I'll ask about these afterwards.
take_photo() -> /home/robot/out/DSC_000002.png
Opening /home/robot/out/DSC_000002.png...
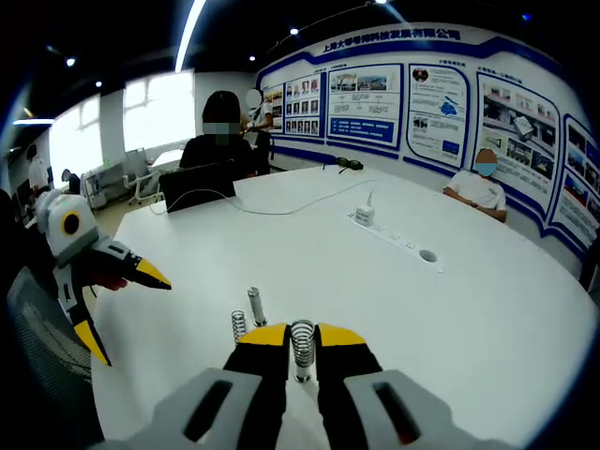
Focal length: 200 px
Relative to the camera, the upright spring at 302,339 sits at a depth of 0.11 meters.
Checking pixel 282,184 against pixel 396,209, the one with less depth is pixel 396,209.
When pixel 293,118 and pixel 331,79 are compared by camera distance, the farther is pixel 293,118.
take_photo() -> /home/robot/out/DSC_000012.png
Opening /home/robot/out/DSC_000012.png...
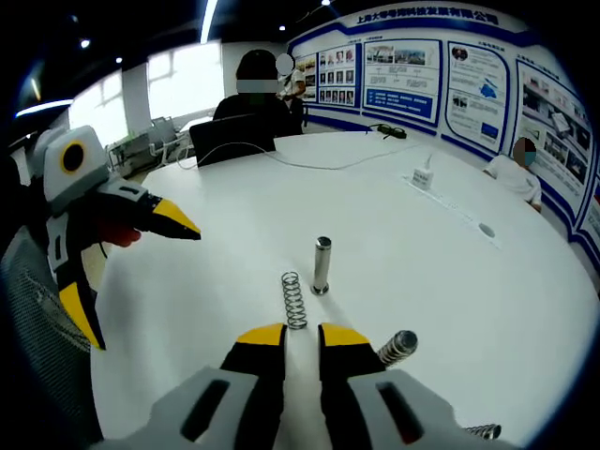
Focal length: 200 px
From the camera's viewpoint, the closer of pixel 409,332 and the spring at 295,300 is pixel 409,332.
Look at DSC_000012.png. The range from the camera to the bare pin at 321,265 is 0.15 meters.
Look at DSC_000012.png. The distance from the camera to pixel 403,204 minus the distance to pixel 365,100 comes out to -1.94 meters.
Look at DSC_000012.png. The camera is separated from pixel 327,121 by 3.24 meters.
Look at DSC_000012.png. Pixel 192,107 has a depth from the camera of 3.19 meters.
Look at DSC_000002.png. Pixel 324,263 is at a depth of 0.32 meters.
